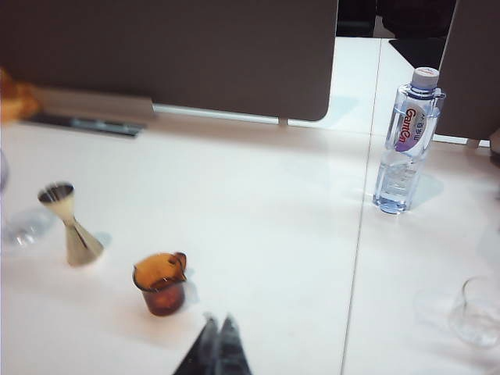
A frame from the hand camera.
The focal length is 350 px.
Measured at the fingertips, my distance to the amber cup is 39 centimetres.
